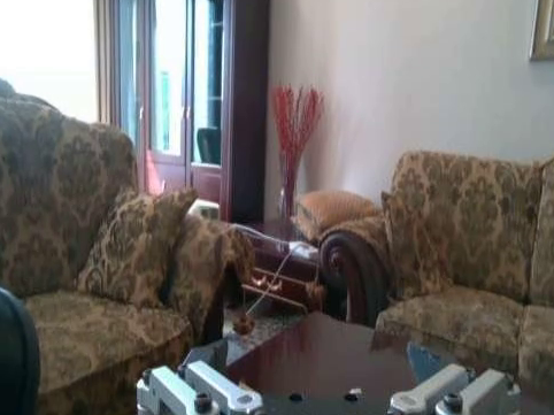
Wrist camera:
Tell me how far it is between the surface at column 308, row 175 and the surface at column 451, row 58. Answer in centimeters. 113.2
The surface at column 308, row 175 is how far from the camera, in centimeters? 285.0
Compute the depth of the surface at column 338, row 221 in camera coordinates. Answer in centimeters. 212.0
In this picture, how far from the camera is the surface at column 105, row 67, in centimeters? 357.4
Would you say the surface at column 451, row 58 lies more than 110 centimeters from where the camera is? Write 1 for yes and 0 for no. 1
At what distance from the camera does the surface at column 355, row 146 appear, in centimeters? 261.2
